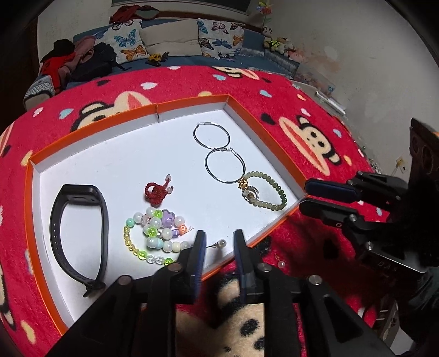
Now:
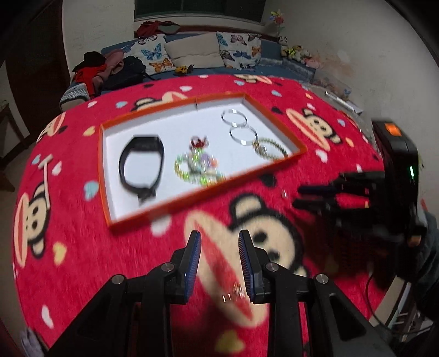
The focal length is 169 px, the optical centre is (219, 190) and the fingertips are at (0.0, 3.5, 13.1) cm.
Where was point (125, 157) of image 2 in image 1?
[58, 214]
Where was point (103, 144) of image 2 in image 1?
[33, 187]
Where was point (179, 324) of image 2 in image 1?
out of view
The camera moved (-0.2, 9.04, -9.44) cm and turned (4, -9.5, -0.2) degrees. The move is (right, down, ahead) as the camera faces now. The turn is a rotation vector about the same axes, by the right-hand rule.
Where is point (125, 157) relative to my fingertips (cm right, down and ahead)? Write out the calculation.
Match in image 1: (58, 214)
Lens distortion: too large to triangulate
Estimated depth: about 24.1 cm
Right of the camera: about -15.4 cm
Down from the camera: about -5.4 cm
From the fingertips = (right, down, depth) - fingertips = (-15.4, -5.4, 24.1) - (0.0, 3.5, 13.1) = (-15.4, -8.9, 11.0) cm
Would closing now pinch that exact spot? no
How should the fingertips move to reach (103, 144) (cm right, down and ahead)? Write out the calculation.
Match in image 1: (33, 187)
Lens distortion: too large to triangulate
Estimated depth: about 24.2 cm
Right of the camera: about -20.7 cm
Down from the camera: about -8.2 cm
From the fingertips = (right, down, depth) - fingertips = (-20.7, -8.2, 24.2) - (0.0, 3.5, 13.1) = (-20.7, -11.7, 11.1) cm
Would closing now pinch that exact spot? no
